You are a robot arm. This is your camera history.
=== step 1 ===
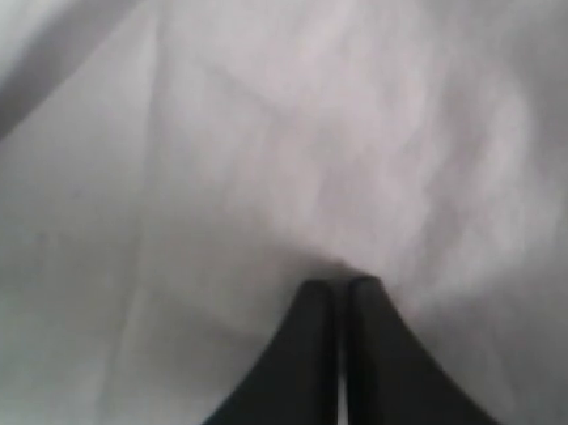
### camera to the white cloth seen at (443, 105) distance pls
around 10.9 cm

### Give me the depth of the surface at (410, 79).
around 10.9 cm

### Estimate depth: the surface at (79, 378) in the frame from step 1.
around 13.2 cm

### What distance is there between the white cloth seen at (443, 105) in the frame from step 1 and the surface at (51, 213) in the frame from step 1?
around 7.7 cm

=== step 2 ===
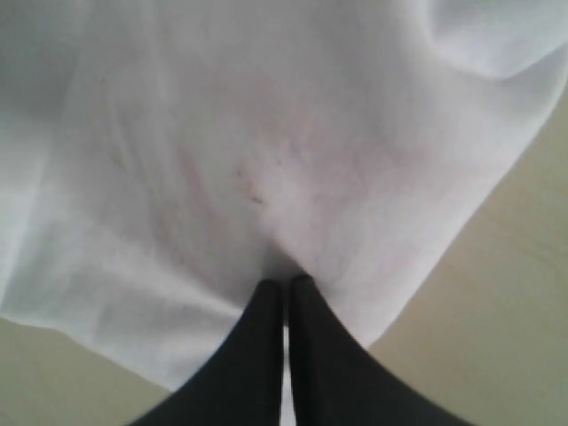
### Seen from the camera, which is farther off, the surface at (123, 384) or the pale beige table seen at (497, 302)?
the surface at (123, 384)

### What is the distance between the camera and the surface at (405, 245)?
around 13.8 cm

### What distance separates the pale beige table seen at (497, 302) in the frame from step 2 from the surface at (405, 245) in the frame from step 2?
around 3.7 cm

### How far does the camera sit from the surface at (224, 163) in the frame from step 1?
around 11.9 cm

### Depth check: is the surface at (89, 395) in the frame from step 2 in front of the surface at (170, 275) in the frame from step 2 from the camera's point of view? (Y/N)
N

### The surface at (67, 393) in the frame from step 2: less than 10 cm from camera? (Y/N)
N

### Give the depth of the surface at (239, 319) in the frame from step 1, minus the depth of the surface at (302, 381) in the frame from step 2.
5.3 cm

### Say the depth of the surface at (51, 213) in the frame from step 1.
around 12.9 cm

